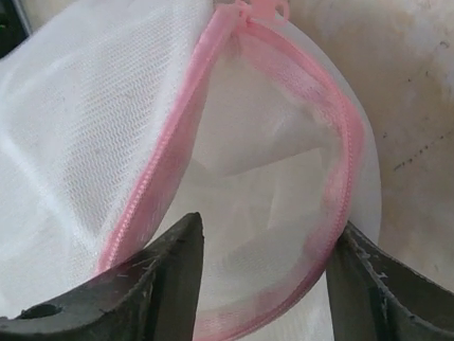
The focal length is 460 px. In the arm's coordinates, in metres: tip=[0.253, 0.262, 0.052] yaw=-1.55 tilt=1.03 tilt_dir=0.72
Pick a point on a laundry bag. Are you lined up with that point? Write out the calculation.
Laundry bag: at (167, 109)
Where the gripper would land if lowered vertically: (285, 215)
Offset right in the picture ≈ -0.014 m
Offset up in the picture ≈ 0.036 m
Picture right, in the arm's axes = (cos(yaw), sin(yaw)) = (cos(-1.55), sin(-1.55)) = (0.021, -1.000)
Picture up, in the arm's axes = (-sin(yaw), cos(yaw)) = (1.000, 0.021)
Move = offset right · picture right + offset up · picture up = -0.014 · (0.021, -1.000) + 0.036 · (1.000, 0.021) = (0.036, 0.015) m
Goal = tip + move = (0.253, 0.262) + (0.036, 0.015) = (0.289, 0.277) m
Length of the move = √(0.036² + 0.015²) = 0.039 m
Lined up (within 0.02 m)? 0.039 ≥ 0.02, so no
